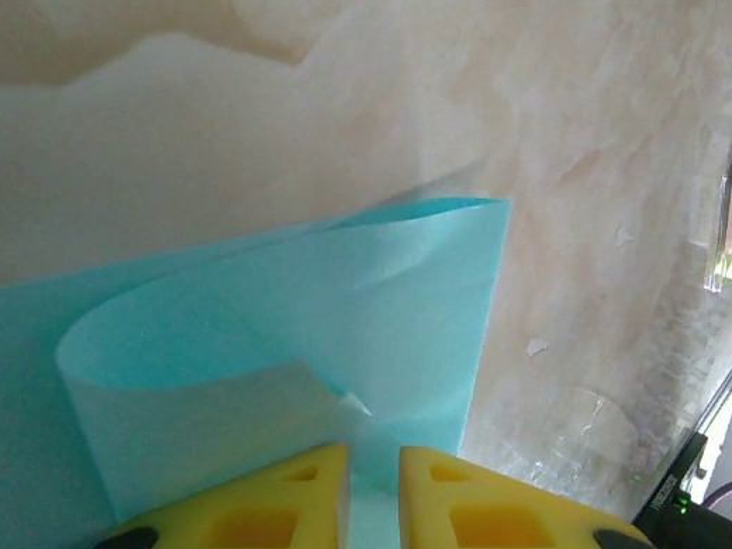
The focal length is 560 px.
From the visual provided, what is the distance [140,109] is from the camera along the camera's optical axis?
0.053 meters

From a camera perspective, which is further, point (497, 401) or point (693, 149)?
point (693, 149)

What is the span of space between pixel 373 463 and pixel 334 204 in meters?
0.051

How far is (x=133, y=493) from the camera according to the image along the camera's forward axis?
0.219ft

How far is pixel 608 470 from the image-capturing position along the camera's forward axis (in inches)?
10.06

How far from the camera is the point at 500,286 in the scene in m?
0.119

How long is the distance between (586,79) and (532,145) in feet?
0.077

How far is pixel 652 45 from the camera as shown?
0.142 m

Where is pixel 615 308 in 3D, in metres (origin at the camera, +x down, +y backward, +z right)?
(0.012, -0.186, 0.084)

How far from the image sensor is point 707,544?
1.176ft

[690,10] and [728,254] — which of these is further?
[728,254]

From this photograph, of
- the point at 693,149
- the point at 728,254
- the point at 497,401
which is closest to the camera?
the point at 497,401

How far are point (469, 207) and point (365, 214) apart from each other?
26 millimetres

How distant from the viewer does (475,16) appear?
0.281 feet

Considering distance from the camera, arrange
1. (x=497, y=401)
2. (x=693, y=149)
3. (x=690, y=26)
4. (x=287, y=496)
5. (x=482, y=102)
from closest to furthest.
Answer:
(x=287, y=496) → (x=482, y=102) → (x=497, y=401) → (x=690, y=26) → (x=693, y=149)

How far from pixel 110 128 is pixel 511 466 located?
14.2 cm

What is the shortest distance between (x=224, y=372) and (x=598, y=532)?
49 millimetres

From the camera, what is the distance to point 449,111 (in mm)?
89

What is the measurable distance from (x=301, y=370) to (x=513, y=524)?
35 millimetres

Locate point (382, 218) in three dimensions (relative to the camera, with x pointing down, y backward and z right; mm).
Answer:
(-8, -84, 2)

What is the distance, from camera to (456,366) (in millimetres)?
111

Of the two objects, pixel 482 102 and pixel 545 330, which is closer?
pixel 482 102

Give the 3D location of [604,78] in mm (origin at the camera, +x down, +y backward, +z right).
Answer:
(-45, -126, 55)
